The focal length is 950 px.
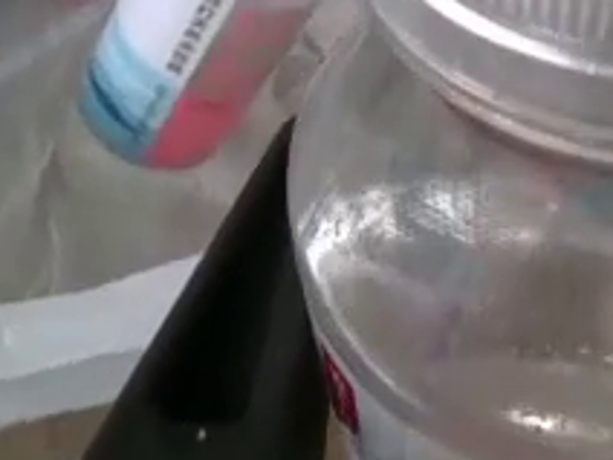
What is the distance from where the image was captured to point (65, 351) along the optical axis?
0.270 metres

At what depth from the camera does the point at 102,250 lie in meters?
0.381

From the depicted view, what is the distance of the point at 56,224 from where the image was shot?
0.379m

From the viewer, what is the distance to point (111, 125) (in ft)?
1.140

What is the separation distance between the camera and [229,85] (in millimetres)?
313

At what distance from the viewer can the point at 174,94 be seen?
0.318m

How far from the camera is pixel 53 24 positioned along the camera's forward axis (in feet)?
1.360

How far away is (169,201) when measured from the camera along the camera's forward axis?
397 mm

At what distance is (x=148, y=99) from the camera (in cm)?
32.6
